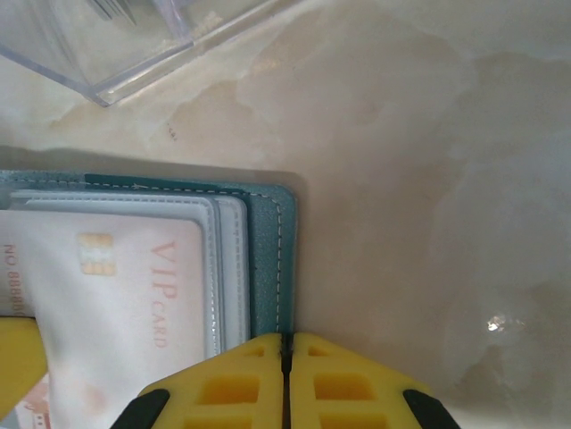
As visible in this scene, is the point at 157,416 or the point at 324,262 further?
the point at 324,262

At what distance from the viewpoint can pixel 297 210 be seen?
0.086 m

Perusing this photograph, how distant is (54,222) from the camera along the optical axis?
0.288ft

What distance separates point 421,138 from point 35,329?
0.364 feet

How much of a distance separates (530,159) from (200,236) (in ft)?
0.240

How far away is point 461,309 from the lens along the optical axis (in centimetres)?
8.2

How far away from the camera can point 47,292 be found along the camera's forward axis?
0.093 metres

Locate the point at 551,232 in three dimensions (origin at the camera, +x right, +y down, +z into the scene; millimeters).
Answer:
(56, 3, 73)

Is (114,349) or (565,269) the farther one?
(114,349)

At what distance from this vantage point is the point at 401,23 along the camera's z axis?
0.071 m

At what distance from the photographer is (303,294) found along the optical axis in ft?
0.299

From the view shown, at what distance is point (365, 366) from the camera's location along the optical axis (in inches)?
2.80

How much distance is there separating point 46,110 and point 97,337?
2.57 inches

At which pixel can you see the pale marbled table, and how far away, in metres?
(429,179), 0.077 metres

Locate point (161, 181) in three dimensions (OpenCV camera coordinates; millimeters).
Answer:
(-33, -10, 94)

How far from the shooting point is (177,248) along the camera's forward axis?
0.278 feet

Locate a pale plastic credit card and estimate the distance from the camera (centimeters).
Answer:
(116, 296), 9.0 centimeters

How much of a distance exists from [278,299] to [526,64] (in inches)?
2.90

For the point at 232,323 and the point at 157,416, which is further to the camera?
the point at 232,323
